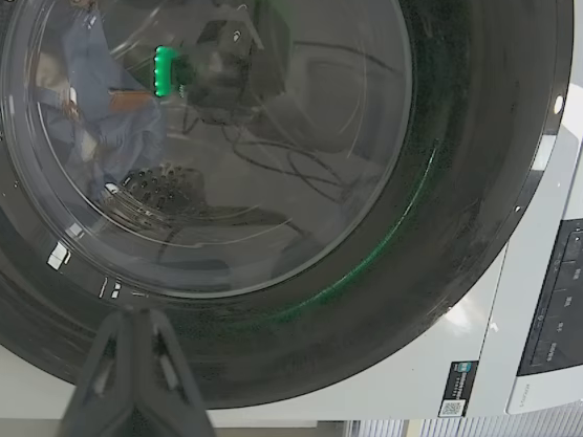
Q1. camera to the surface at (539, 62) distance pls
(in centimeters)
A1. 33.1

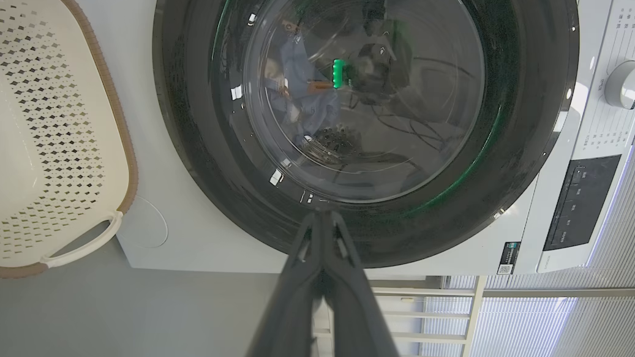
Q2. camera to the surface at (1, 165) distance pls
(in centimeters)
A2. 37.0

